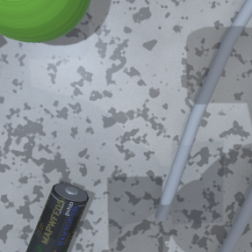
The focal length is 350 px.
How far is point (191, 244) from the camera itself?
0.622 feet

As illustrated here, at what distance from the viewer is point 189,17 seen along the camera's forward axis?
0.17m

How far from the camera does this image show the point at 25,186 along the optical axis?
0.19 m

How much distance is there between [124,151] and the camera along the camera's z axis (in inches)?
7.13

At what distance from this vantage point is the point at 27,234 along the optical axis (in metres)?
0.19

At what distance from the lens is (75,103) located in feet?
0.58

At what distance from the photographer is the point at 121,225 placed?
18.9cm

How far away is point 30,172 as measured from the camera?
0.18 m
